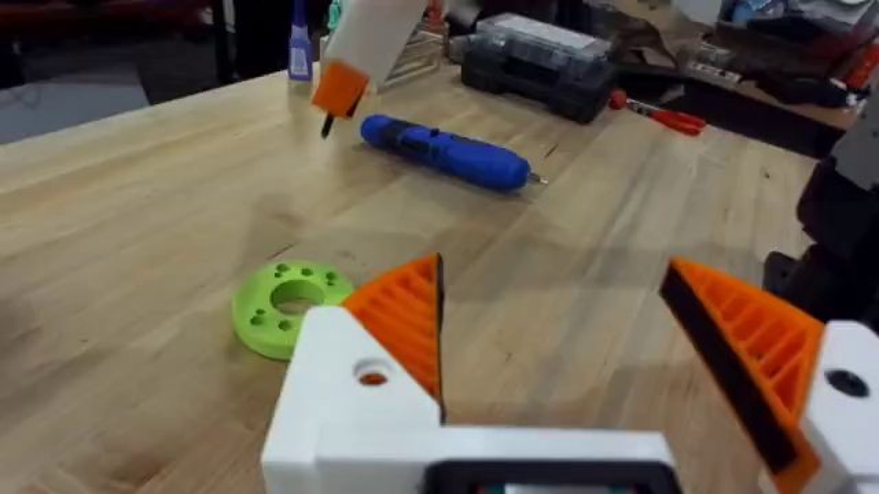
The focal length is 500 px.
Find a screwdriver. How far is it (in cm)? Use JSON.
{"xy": [484, 163], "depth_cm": 55.3}
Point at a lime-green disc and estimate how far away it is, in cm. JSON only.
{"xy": [294, 283], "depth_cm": 37.9}
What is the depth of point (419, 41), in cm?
84.0
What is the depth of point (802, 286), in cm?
41.7
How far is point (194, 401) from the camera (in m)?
0.309
